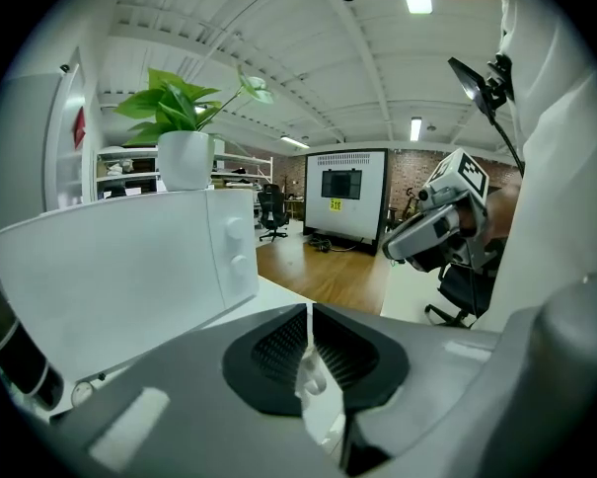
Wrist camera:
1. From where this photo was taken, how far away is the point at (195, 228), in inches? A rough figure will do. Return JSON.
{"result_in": 8}
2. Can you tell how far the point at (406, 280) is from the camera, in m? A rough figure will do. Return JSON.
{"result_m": 1.74}
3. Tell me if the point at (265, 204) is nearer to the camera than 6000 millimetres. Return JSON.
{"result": true}
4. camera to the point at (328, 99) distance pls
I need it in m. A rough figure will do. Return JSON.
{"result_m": 2.14}
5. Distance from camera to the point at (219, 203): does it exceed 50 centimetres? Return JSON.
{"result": false}
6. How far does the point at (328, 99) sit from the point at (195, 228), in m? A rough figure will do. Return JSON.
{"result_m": 3.33}
